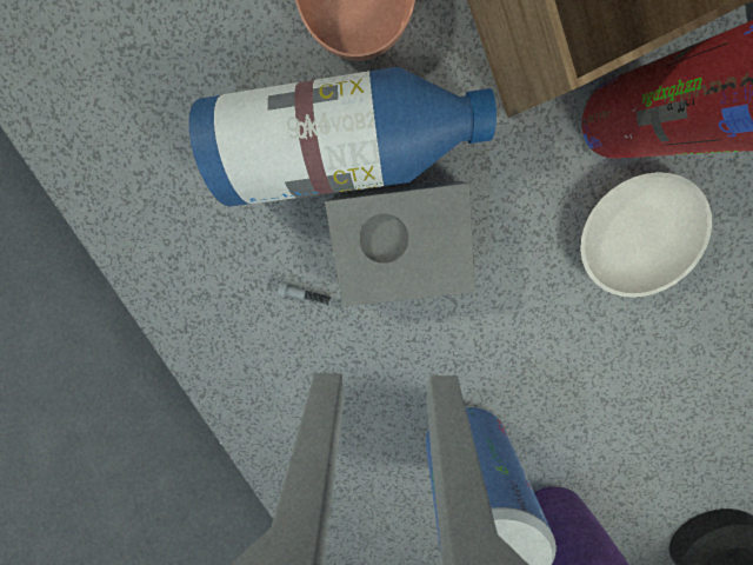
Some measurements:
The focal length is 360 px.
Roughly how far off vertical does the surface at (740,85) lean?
0°.

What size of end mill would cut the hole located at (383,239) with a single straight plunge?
3.4 centimetres.

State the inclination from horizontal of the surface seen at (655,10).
90°.

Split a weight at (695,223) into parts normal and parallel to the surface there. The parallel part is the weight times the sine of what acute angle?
53°.

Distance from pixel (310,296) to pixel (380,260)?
7.2 centimetres.

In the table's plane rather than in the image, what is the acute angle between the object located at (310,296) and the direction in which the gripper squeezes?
14°.

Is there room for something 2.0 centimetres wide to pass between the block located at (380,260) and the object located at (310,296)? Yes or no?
No.

